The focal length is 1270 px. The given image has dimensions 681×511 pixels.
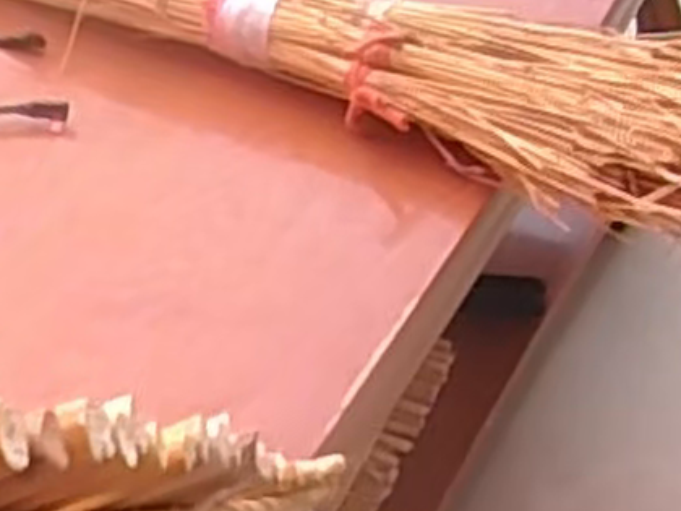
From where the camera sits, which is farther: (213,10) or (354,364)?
(213,10)

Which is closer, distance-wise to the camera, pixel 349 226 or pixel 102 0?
pixel 349 226

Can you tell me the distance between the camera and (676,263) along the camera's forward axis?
126.2 centimetres

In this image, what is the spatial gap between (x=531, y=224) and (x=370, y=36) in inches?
16.82

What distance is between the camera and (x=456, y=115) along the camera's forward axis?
2.374 ft

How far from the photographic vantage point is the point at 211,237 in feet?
2.438

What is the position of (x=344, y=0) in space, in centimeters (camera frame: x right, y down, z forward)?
(0.3, -16.2, 80.6)

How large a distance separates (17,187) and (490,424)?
0.421m

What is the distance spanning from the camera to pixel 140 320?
0.700m

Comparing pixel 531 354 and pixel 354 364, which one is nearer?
pixel 354 364

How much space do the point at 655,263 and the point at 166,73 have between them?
1.957 feet

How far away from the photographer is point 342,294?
68.2 cm

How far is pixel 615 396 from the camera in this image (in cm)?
110.9

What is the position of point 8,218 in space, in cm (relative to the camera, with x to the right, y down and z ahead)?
(-20.3, -2.3, 78.5)

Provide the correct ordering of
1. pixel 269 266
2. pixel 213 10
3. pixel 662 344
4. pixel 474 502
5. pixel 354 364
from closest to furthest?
pixel 354 364 → pixel 269 266 → pixel 213 10 → pixel 474 502 → pixel 662 344

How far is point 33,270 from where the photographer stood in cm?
74.4

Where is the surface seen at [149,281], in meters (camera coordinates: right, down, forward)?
(-0.108, 0.015, 0.723)

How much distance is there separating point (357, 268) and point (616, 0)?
0.322 metres

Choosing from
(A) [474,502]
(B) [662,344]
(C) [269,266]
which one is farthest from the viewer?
(B) [662,344]

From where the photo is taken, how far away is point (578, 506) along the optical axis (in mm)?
1029

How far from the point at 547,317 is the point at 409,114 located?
381 millimetres

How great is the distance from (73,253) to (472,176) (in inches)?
9.41
